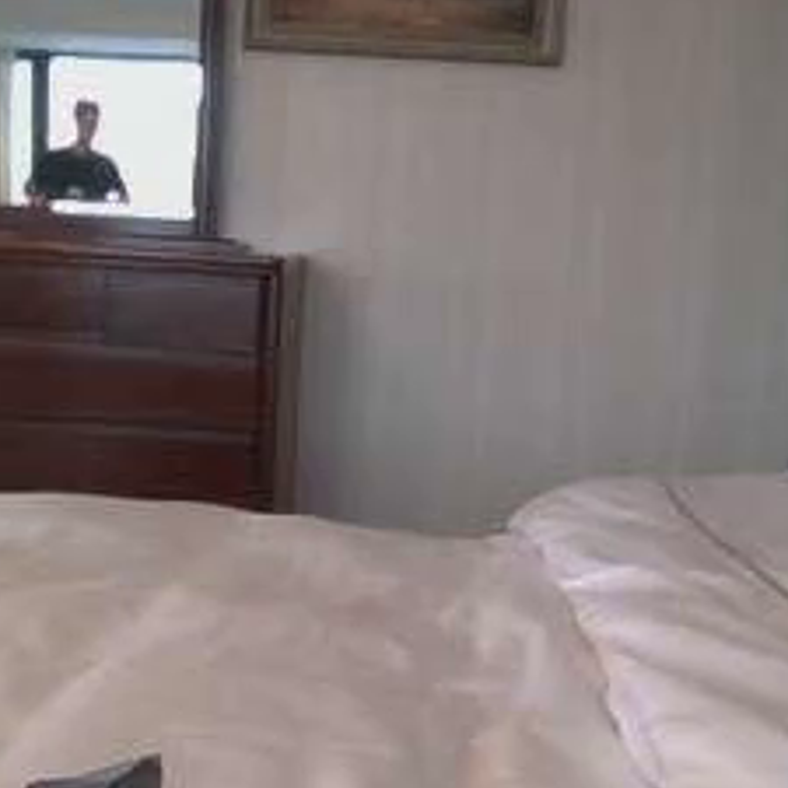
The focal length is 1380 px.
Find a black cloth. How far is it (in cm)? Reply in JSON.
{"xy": [71, 176], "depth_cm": 350.7}
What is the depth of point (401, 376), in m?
3.61
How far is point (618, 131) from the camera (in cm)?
350.1
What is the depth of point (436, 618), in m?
1.25
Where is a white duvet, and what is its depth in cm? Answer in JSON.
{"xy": [586, 702], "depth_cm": 101.4}
